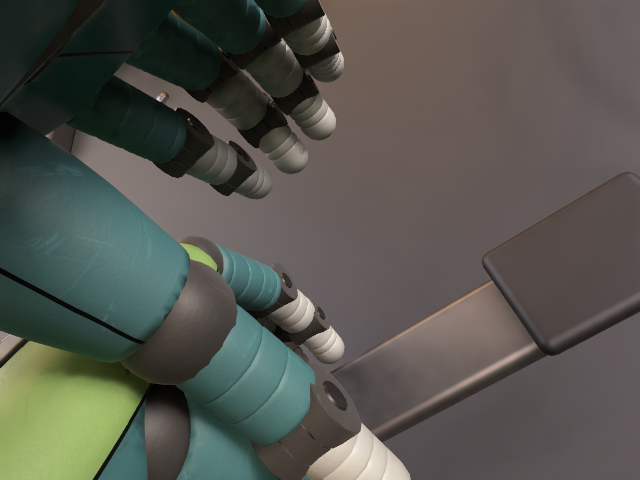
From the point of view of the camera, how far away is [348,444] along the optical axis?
0.096m

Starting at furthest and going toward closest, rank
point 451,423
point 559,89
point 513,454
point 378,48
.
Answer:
point 378,48, point 559,89, point 451,423, point 513,454

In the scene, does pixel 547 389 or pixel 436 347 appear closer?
pixel 436 347

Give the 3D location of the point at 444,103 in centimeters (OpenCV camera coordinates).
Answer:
(13.0, -14.3, 51.3)

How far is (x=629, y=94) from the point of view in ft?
1.308

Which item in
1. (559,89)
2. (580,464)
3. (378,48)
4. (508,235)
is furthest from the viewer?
(378,48)

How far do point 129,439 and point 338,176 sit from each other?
48.4cm

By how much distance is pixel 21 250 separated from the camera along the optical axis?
0.212 ft

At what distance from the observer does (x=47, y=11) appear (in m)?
0.045

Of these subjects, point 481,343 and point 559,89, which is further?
point 559,89

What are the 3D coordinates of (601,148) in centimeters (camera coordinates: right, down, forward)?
(22.4, -7.3, 39.0)

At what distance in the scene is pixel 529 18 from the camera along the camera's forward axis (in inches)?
19.82

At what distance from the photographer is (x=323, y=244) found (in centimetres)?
51.2

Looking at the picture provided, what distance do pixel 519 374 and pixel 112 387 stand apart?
31.9 centimetres

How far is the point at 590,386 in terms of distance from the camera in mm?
314

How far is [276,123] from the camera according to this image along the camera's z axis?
177 mm

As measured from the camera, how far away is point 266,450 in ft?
0.309

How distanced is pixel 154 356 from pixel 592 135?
419 mm

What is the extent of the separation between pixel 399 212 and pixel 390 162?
6.8 cm

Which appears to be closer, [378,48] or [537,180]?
[537,180]

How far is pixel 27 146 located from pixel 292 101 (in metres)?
0.111

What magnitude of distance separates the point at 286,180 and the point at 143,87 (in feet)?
1.999

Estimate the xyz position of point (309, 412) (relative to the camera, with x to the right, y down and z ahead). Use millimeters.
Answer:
(-2, 32, 92)
